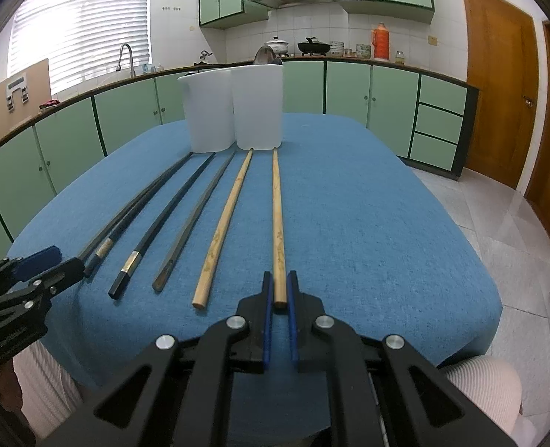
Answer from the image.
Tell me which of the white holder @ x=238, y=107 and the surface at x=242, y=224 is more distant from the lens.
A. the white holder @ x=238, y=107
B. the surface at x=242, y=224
A
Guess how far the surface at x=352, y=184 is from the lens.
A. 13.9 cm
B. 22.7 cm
B
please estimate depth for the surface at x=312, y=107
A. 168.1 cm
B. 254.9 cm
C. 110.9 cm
A
